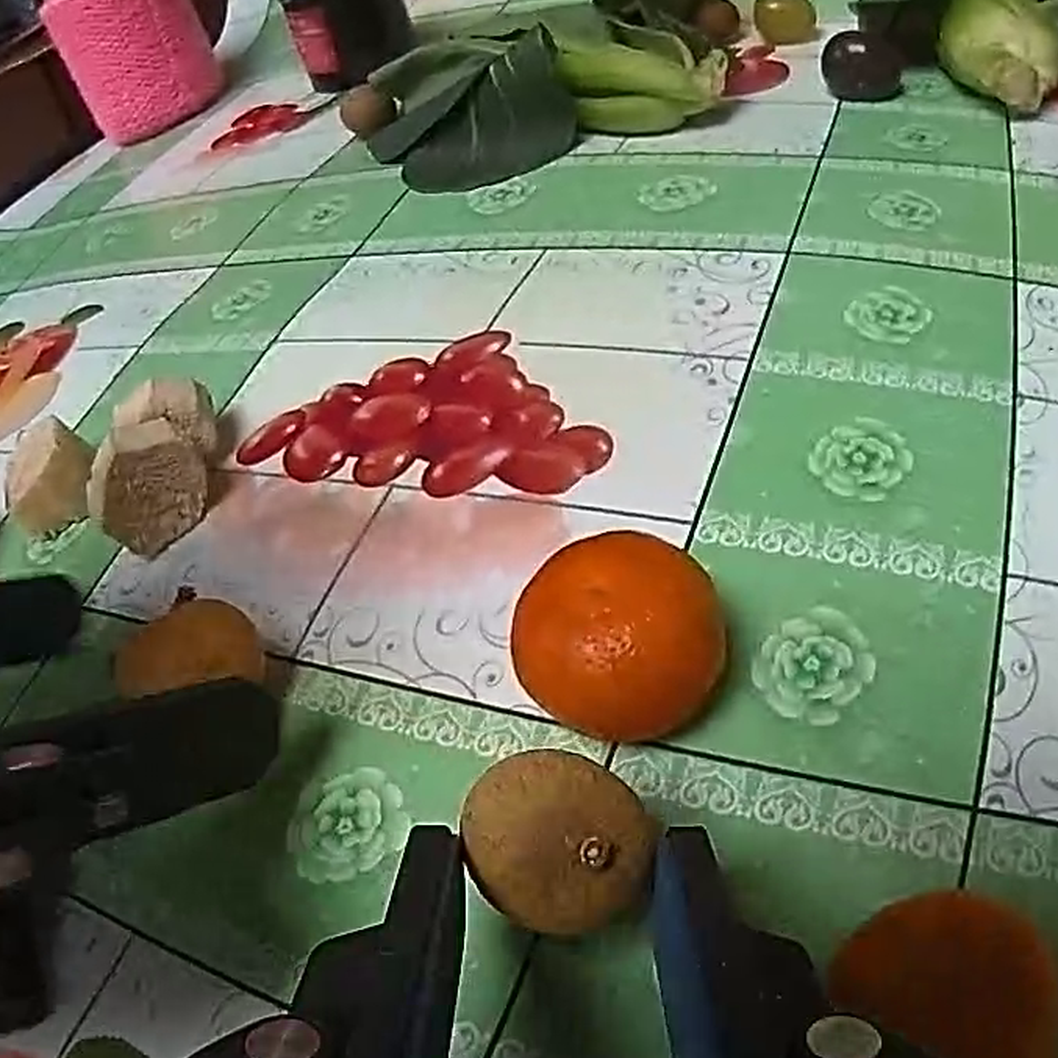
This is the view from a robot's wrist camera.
A gripper closing on the tangerine at (622, 614) needs an opening of about 33 mm.
Seen from the camera, the tangerine at (622, 614) lies at a depth of 140 mm.
The z-distance from the camera to the pink knitted jar at (136, 50) is 416 mm.
